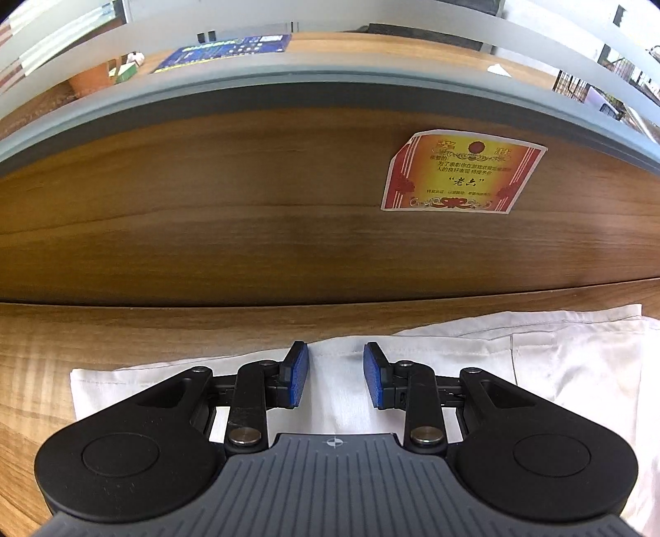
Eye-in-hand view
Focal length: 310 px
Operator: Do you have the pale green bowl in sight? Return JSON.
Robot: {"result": false}
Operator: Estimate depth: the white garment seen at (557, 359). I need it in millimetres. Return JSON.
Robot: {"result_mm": 170}
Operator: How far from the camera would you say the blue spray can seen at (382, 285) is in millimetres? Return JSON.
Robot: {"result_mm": null}
